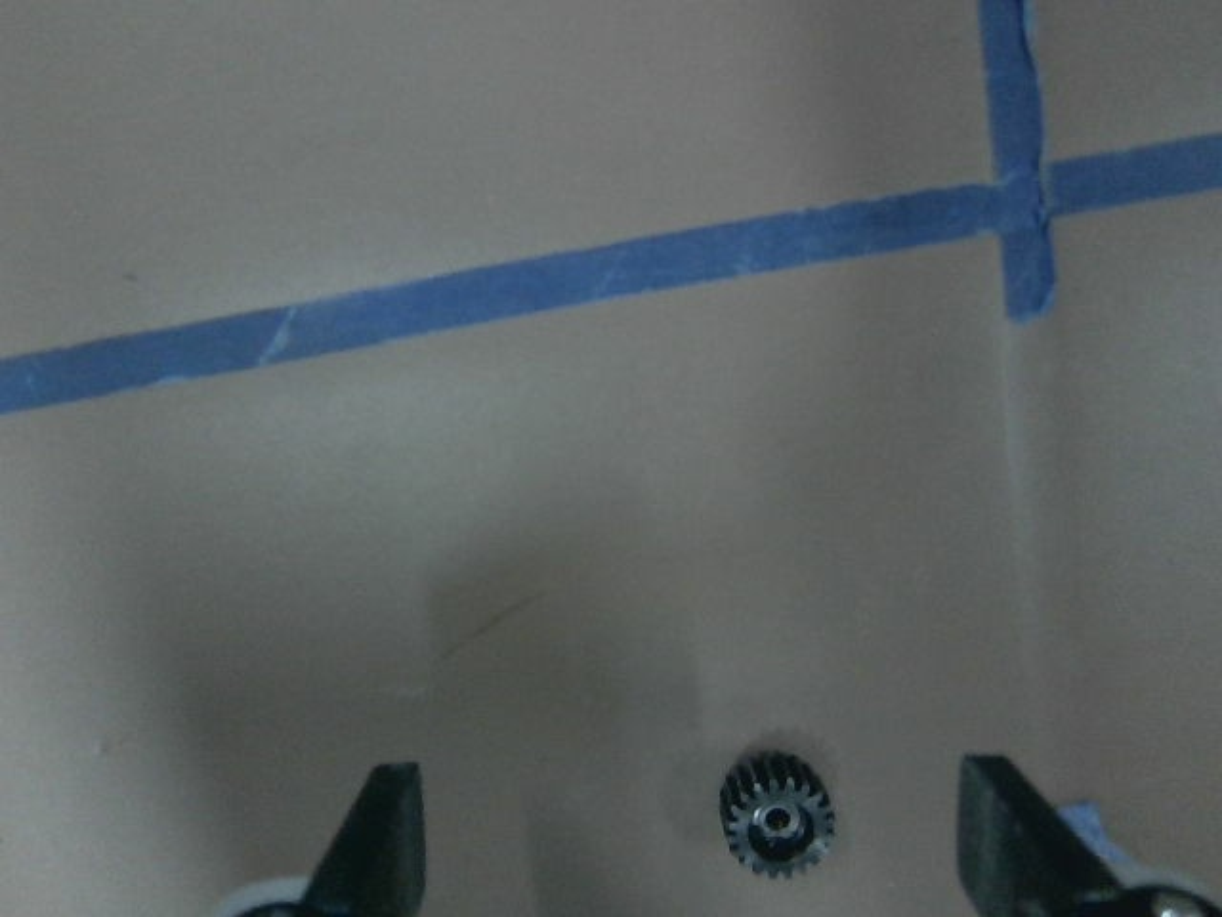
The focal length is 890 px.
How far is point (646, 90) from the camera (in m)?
0.16
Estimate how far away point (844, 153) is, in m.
0.16
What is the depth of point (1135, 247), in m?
0.17
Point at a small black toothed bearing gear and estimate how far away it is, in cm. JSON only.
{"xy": [778, 820], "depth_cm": 18.1}
